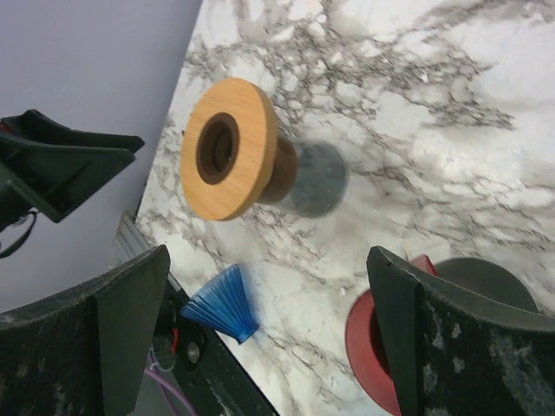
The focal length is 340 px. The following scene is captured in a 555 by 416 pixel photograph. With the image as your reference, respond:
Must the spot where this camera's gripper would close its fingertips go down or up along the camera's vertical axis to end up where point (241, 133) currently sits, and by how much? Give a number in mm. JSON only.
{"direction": "up", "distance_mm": 79}

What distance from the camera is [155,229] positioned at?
0.646m

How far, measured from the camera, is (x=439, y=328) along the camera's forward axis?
0.270ft

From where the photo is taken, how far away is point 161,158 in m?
0.653

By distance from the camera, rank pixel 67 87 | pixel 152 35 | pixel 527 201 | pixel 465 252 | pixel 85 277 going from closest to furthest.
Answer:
pixel 527 201 → pixel 465 252 → pixel 67 87 → pixel 152 35 → pixel 85 277

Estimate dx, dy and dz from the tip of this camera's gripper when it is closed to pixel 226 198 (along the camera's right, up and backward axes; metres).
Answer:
(-0.036, 0.029, -0.121)

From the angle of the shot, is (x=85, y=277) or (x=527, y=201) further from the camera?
(x=85, y=277)

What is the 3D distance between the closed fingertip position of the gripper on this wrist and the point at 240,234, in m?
0.329

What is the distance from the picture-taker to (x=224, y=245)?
498 mm

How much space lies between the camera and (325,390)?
360 mm

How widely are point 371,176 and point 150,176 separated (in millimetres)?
487

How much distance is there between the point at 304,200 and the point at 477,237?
18.0 centimetres

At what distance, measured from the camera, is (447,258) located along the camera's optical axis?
11.37 inches

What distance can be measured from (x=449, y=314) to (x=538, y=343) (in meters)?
0.027

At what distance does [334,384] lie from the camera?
13.92 inches

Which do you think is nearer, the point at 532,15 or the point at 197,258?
the point at 532,15

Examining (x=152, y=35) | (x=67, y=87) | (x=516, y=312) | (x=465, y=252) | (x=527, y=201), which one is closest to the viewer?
(x=516, y=312)

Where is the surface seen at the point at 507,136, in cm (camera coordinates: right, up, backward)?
(17.9, 5.8, -26.5)

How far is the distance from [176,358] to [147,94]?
0.493 meters

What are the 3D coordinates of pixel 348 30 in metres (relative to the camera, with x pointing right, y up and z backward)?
(0.076, 0.201, -0.378)

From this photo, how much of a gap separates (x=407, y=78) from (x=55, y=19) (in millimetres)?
547

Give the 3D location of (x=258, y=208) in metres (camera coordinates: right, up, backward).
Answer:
(-0.028, 0.003, -0.453)

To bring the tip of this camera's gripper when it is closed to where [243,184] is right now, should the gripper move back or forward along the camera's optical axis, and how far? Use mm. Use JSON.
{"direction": "forward", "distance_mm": 108}

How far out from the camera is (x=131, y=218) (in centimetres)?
72.9

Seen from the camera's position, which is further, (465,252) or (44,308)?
(465,252)

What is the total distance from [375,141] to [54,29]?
53.9 cm

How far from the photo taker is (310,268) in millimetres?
386
